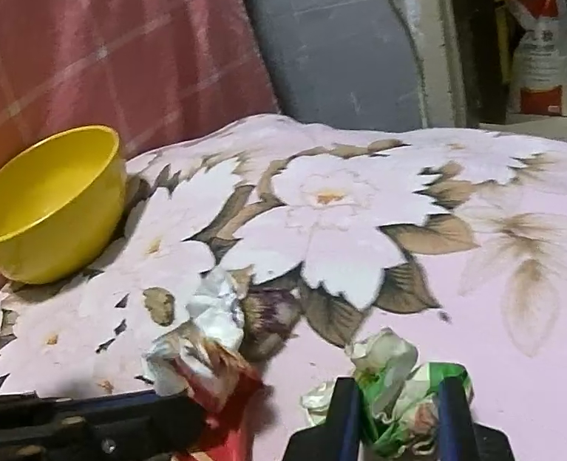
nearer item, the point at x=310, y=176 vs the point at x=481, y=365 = point at x=481, y=365
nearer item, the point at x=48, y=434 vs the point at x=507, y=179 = point at x=48, y=434
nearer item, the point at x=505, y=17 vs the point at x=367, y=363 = point at x=367, y=363
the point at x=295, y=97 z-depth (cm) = 70.2
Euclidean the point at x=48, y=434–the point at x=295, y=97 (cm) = 65.6
